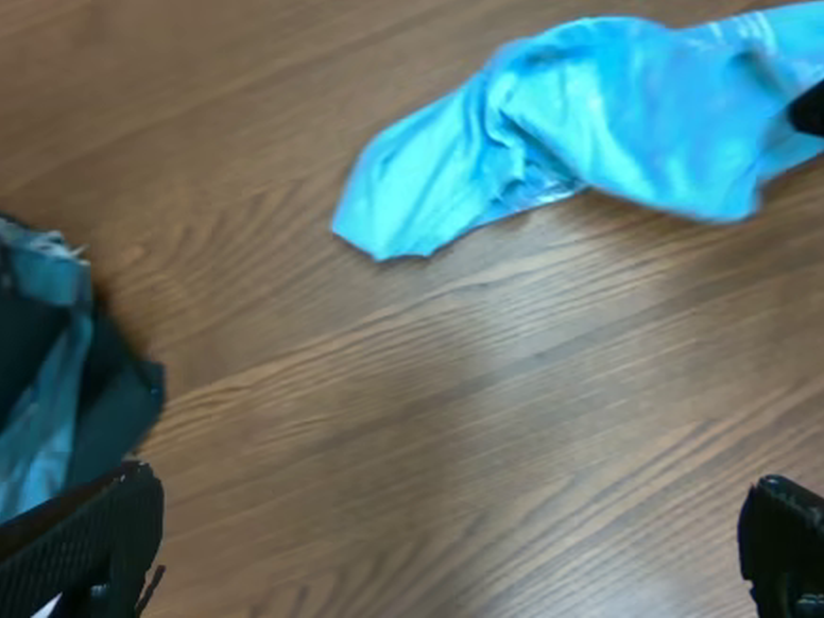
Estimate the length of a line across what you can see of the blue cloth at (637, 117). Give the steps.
Real span ≈ 12.5 cm
Endpoints: (627, 18), (647, 204)
Apparent span = sqrt((647 - 627)^2 + (204 - 18)^2) = 187 px
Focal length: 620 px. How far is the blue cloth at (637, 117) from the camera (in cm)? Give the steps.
Distance = focal length * real span / apparent span = 620 * 12.5 / 187 = 41.4 cm
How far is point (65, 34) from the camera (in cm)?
49.7
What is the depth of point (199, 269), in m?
0.472
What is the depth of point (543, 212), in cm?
47.0
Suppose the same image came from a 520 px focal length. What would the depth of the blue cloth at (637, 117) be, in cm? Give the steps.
Distance = focal length * real span / apparent span = 520 * 12.5 / 187 = 34.8 cm
